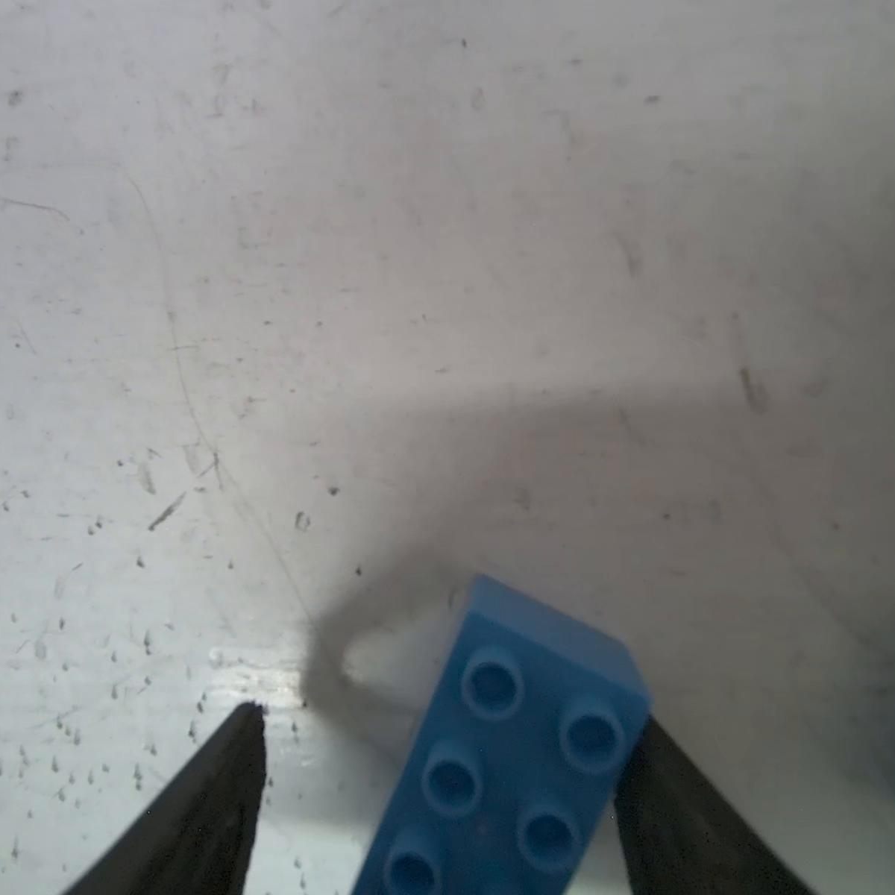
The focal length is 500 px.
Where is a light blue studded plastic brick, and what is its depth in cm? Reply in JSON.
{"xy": [537, 713], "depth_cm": 7.9}
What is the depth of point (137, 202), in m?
0.109
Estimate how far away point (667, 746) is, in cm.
8.0
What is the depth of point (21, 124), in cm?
11.3
